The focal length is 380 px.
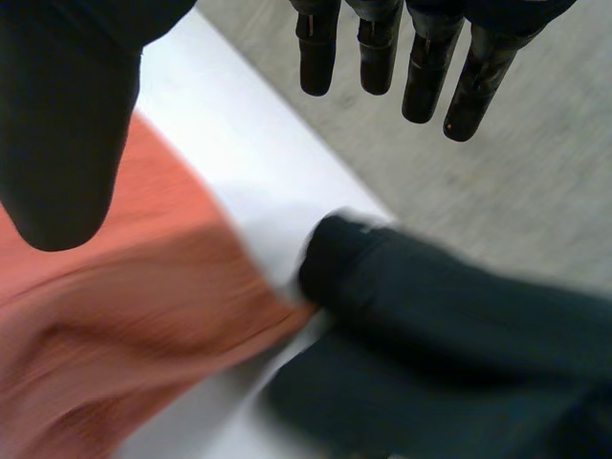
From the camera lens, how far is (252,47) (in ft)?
2.07

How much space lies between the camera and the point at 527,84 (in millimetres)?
488

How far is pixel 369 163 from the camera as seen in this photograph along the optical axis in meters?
0.60

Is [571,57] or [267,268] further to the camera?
[571,57]

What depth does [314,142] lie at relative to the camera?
0.60 meters

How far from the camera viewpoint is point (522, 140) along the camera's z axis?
507mm

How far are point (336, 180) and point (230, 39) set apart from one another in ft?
1.06

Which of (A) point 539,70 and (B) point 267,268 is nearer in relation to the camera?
(B) point 267,268

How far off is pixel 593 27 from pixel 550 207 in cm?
22.2

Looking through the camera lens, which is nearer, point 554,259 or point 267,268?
point 267,268

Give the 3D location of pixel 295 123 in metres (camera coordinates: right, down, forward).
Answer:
(-0.011, -0.162, 0.595)

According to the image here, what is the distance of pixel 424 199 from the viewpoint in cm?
58.4

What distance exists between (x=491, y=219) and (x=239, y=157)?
1.254 ft

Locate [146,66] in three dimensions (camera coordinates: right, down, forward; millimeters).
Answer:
(-164, -168, 394)

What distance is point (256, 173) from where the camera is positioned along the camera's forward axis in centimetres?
39.9

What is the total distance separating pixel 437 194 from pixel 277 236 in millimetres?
326

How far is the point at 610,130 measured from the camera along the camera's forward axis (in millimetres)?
465
